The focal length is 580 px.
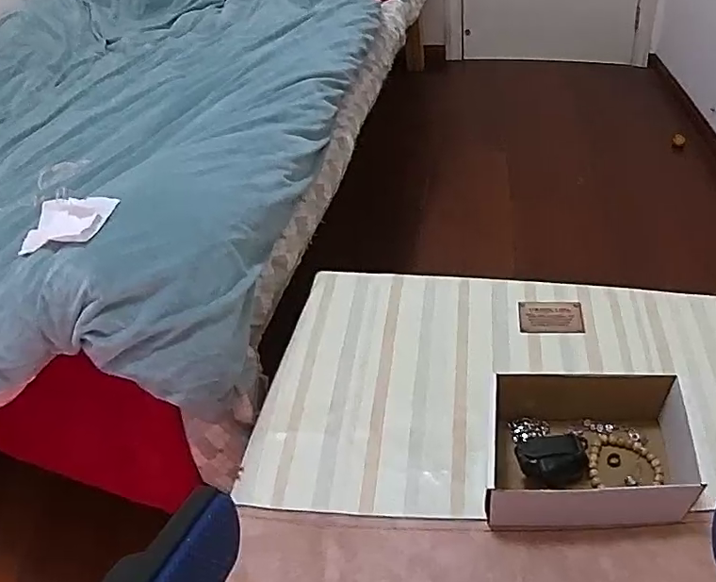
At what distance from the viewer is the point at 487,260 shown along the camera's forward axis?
55.73 inches

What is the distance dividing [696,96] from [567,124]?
0.53 meters

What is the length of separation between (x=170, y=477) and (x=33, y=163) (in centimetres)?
61.0

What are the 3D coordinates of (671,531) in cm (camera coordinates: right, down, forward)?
(26.9, 21.3, 42.2)

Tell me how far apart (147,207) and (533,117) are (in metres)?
1.70

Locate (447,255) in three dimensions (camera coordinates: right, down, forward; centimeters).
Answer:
(22.4, -9.1, 144.9)

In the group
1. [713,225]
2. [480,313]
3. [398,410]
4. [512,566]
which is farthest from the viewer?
[713,225]

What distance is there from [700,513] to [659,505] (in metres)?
0.07

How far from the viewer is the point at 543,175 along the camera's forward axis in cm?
168.1

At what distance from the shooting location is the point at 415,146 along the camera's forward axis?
1890 mm

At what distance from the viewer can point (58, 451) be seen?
2.640 feet

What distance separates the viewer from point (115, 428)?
2.326 ft

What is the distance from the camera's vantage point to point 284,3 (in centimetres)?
138.0

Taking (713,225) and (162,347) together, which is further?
(713,225)

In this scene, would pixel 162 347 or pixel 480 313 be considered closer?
pixel 162 347

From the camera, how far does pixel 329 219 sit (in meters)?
1.63

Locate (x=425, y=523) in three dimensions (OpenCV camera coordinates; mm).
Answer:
(54, 204, 477)

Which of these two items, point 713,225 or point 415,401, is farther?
point 713,225

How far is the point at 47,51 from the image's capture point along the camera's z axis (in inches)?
61.44

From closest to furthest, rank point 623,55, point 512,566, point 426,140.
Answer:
point 512,566, point 426,140, point 623,55

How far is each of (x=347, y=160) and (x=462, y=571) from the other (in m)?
0.79

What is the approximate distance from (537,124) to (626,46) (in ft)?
2.79

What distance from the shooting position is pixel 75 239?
59.6 cm
